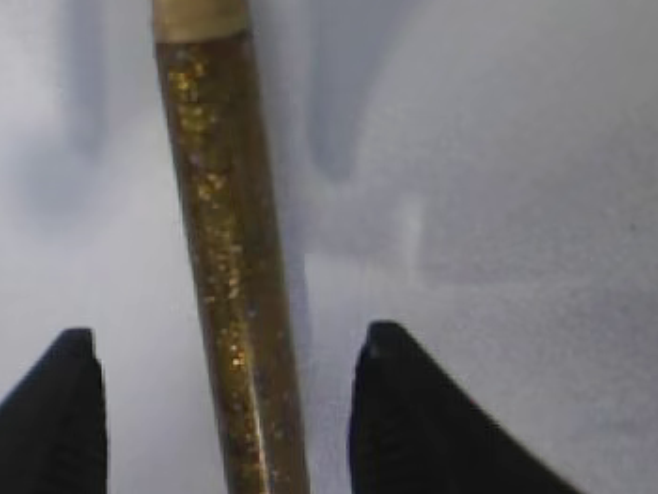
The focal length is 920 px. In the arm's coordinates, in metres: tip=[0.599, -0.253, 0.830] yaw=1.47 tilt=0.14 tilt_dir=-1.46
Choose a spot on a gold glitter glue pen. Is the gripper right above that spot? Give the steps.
Gold glitter glue pen: pixel (213, 213)
Spot straight below the gripper: (240, 263)
Offset right in the picture ~ -0.005 m
Offset up in the picture ~ 0.009 m
Picture right, in the arm's axes = (cos(yaw), sin(yaw)) = (cos(1.47), sin(1.47)) = (0.101, 0.995)
Picture up, in the arm's axes = (-sin(yaw), cos(yaw)) = (-0.995, 0.101)
Move = offset right * picture right + offset up * picture up = -0.005 * (0.101, 0.995) + 0.009 * (-0.995, 0.101) = (-0.009, -0.004) m
New position = tip + move = (0.599, -0.253) + (-0.009, -0.004) = (0.590, -0.257) m
Distance to move = sqrt((-0.009)**2 + (-0.004)**2) = 0.010 m
Lined up (within 0.02 m)? 0.010 < 0.02, so yes
